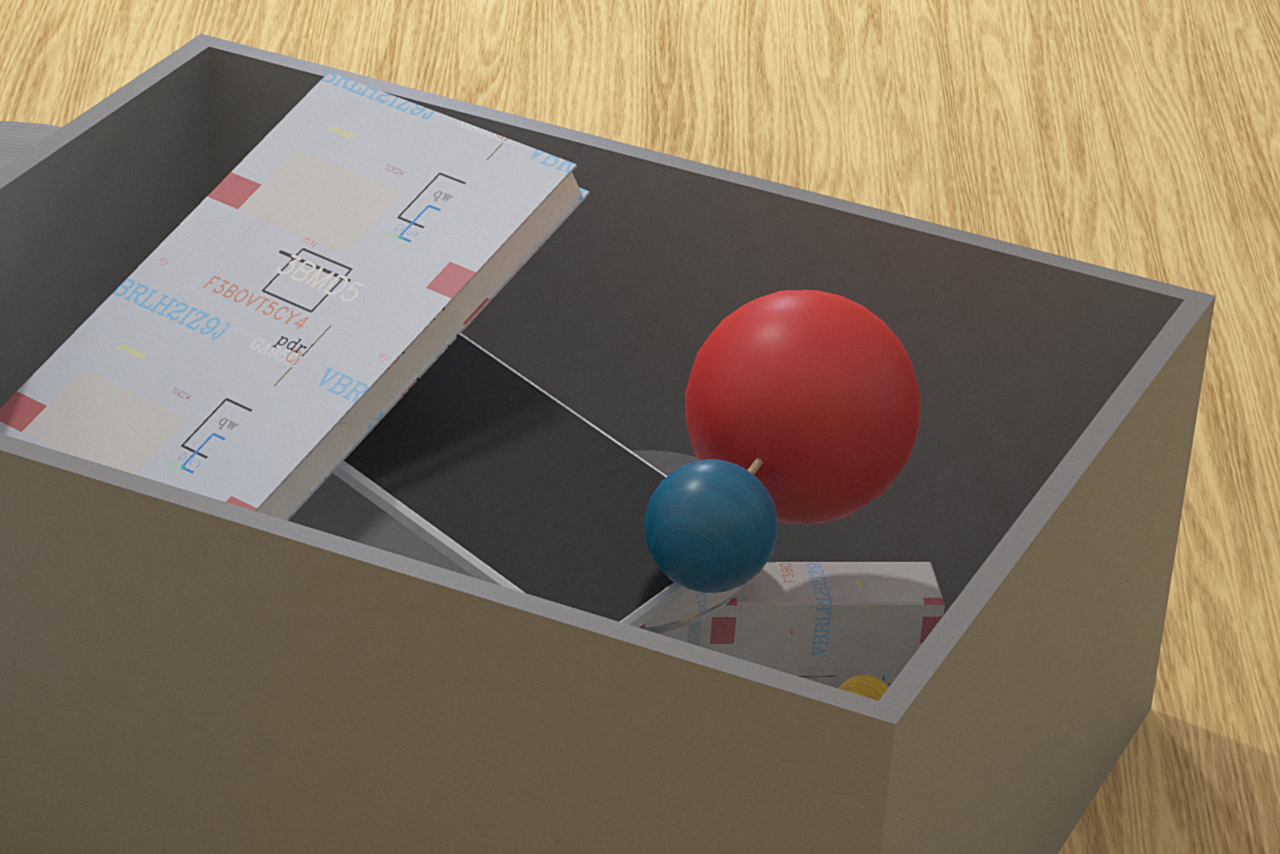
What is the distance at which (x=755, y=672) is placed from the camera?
1.094m

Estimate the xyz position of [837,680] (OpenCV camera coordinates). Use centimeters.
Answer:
(6.8, 8.8, 133.1)

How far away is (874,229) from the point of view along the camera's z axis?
4.437ft

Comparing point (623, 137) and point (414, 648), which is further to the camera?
point (623, 137)

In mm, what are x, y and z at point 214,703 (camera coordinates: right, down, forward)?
(-131, 85, 1182)

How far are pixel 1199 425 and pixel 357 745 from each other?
1.760 feet

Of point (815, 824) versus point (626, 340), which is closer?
point (815, 824)

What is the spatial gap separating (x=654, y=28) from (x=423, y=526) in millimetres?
688

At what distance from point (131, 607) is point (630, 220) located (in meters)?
0.294

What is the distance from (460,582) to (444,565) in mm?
324

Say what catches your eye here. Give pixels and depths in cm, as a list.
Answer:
- ball (711, 526): 121.2 cm

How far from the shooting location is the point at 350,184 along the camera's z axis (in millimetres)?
1335

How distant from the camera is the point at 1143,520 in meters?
1.304

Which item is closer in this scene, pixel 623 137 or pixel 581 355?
pixel 581 355

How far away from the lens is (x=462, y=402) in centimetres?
130.0

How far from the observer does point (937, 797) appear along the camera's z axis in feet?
3.747

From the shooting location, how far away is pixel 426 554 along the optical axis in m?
1.455

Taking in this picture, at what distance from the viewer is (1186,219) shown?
1754 millimetres
